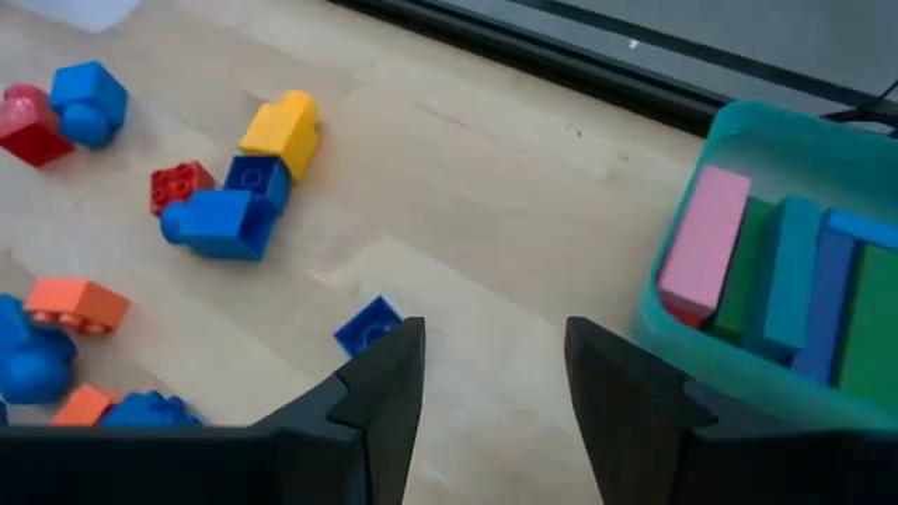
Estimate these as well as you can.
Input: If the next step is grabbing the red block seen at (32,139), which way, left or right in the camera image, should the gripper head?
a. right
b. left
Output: b.
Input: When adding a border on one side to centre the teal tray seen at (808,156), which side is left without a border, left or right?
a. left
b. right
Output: a.
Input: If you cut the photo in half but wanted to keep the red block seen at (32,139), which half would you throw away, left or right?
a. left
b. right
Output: b.
